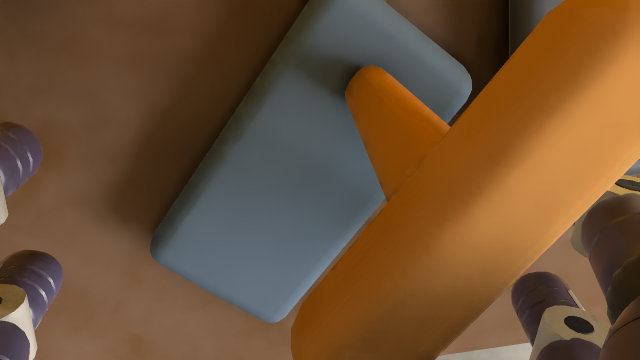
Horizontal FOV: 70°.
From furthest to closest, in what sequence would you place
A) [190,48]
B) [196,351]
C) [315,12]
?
[196,351], [190,48], [315,12]

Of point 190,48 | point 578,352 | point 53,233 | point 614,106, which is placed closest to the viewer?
point 614,106

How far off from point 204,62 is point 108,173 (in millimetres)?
86

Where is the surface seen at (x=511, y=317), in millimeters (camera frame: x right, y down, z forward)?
(128, 92, 304)

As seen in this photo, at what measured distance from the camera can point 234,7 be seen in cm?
22.8

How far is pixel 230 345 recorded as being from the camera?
30.5 centimetres

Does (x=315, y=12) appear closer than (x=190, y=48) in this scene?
Yes

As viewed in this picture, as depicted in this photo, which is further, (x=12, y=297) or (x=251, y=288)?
(x=251, y=288)

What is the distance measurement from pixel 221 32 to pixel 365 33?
77mm

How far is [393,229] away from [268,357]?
10.24 inches

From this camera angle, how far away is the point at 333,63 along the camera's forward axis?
20.7cm

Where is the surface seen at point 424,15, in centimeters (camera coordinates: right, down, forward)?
(5.3, -8.4, 23.2)

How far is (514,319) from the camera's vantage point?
0.305 metres

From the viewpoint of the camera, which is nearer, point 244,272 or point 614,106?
point 614,106

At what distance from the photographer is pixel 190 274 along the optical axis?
0.808 ft

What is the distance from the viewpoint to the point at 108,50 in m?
0.233

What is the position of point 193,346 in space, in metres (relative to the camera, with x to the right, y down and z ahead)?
(-0.085, 0.112, 0.305)

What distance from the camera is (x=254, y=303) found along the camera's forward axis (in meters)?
0.254

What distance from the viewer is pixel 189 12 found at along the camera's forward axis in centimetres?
22.8

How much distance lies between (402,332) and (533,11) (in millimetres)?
178

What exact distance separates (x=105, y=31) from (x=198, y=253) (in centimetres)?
12.3

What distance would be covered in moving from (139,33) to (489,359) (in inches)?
55.50

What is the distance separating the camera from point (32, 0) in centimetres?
22.3
